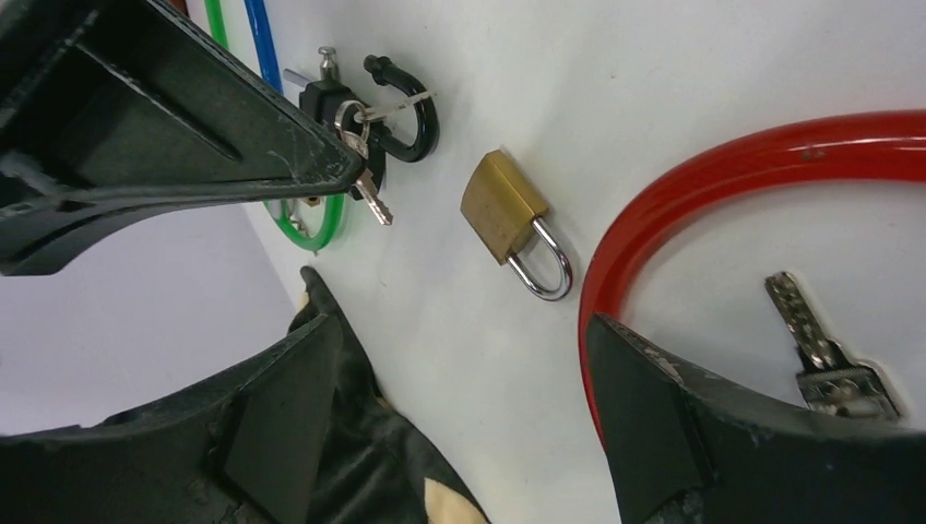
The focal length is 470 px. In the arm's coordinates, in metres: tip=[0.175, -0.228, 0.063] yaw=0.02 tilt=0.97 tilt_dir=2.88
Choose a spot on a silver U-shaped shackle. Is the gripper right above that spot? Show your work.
Silver U-shaped shackle: pixel (550, 295)
Going straight down, the gripper lands at: (566, 270)
Gap right in the picture ≈ -0.005 m
Gap up in the picture ≈ -0.015 m
Picture right, in the arm's axes = (cos(yaw), sin(yaw)) = (cos(0.02), sin(0.02)) = (1.000, 0.020)
Picture up, in the arm's axes = (-sin(yaw), cos(yaw)) = (-0.020, 1.000)
Move = gap right · picture right + gap up · picture up = -0.005 · (1.000, 0.020) + (-0.015) · (-0.020, 1.000) = (-0.005, -0.015) m
Goal = tip + move = (0.175, -0.228) + (-0.005, -0.015) = (0.170, -0.243) m
Length of the move = √((-0.005)² + (-0.015)²) = 0.016 m
Lined up (within 0.02 m)? 0.016 < 0.02, so yes
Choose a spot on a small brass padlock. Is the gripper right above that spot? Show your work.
Small brass padlock: pixel (502, 207)
Going straight down, the gripper lands at: (566, 270)
Gap right in the picture ≈ -0.030 m
Gap up in the picture ≈ 0.014 m
Picture right, in the arm's axes = (cos(yaw), sin(yaw)) = (cos(0.02), sin(0.02)) = (1.000, 0.020)
Picture up, in the arm's axes = (-sin(yaw), cos(yaw)) = (-0.020, 1.000)
Move = gap right · picture right + gap up · picture up = -0.030 · (1.000, 0.020) + 0.014 · (-0.020, 1.000) = (-0.030, 0.013) m
Goal = tip + move = (0.175, -0.228) + (-0.030, 0.013) = (0.145, -0.215) m
Length of the move = √((-0.030)² + 0.013²) = 0.033 m
Lined up (within 0.02 m)? 0.033 ≥ 0.02, so no
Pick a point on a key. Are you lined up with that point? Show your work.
Key: pixel (843, 390)
Going straight down, the gripper lands at: (566, 270)
Gap right in the picture ≈ 0.083 m
Gap up in the picture ≈ 0.014 m (measured parallel to the ground, though from here the point appears below the landing spot)
Picture right, in the arm's axes = (cos(yaw), sin(yaw)) = (cos(0.02), sin(0.02)) = (1.000, 0.020)
Picture up, in the arm's axes = (-sin(yaw), cos(yaw)) = (-0.020, 1.000)
Move = gap right · picture right + gap up · picture up = 0.083 · (1.000, 0.020) + 0.014 · (-0.020, 1.000) = (0.083, 0.016) m
Goal = tip + move = (0.175, -0.228) + (0.083, 0.016) = (0.258, -0.212) m
Length of the move = √(0.083² + 0.016²) = 0.085 m
Lined up (within 0.02 m)? 0.085 ≥ 0.02, so no
